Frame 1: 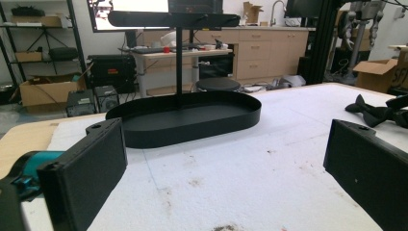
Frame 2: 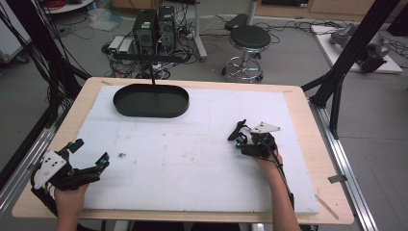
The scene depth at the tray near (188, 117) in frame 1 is forty-two centimetres.
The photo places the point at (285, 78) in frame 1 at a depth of two hundred sixty-five centimetres.
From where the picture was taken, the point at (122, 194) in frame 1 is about twenty-three centimetres away.
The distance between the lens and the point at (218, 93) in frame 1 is fifty centimetres.
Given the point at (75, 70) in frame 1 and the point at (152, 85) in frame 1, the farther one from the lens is the point at (75, 70) in frame 1.
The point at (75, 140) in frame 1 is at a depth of thirty-four centimetres.
